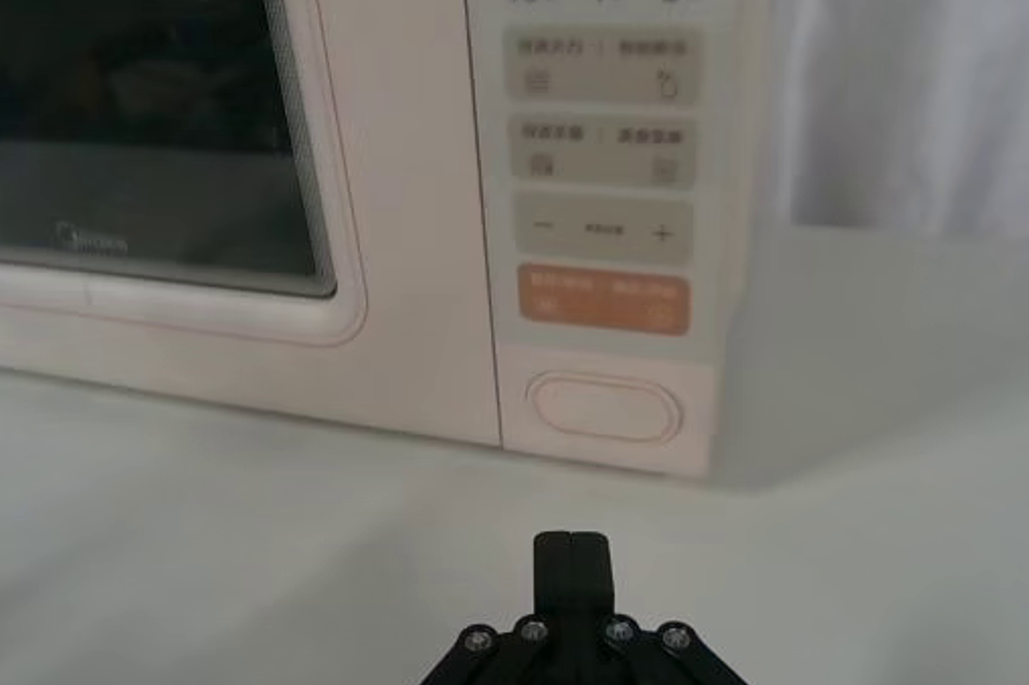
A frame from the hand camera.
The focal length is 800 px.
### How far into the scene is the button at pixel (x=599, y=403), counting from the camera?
That's 294 millimetres.

